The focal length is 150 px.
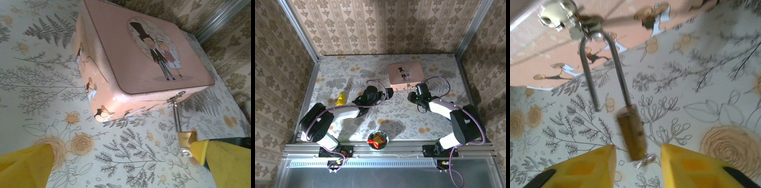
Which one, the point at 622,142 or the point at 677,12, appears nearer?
the point at 677,12

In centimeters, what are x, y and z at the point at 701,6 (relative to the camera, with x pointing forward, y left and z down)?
(11.8, -5.0, -6.8)

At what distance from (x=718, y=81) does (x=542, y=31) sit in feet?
0.415

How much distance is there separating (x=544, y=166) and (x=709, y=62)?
21.3 centimetres

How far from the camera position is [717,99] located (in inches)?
4.47

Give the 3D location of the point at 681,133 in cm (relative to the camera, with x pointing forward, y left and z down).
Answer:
(12.2, -3.6, 3.2)

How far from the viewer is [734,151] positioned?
0.106 metres

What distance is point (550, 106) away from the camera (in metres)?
0.189

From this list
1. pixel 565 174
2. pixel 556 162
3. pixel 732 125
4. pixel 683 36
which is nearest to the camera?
pixel 565 174

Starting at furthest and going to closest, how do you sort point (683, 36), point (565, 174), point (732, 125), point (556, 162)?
1. point (556, 162)
2. point (683, 36)
3. point (732, 125)
4. point (565, 174)

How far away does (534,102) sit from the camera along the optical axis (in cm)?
20.3

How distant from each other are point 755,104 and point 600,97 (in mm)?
130

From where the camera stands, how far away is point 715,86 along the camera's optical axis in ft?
0.378

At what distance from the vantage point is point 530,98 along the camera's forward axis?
0.679ft

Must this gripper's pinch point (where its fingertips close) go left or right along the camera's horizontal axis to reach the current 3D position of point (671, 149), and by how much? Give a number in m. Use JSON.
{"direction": "right", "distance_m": 0.017}

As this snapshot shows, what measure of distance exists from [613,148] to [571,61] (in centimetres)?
9.4

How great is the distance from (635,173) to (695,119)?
2.77 inches

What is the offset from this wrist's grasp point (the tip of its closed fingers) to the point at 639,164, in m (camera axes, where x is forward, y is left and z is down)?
(0.041, -0.001, 0.026)

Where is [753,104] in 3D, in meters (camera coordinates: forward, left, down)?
(0.104, -0.080, 0.007)

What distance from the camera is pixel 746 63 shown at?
10.8 cm

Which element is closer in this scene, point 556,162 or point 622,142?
point 622,142

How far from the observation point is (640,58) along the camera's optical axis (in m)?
0.143

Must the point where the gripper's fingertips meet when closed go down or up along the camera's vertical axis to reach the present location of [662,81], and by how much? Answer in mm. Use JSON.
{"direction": "up", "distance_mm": 46}

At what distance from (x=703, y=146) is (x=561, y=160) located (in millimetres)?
153

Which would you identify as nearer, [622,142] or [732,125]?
[732,125]

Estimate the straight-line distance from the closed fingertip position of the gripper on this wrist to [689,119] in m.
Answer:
0.051

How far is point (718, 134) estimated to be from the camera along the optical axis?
11.1 centimetres
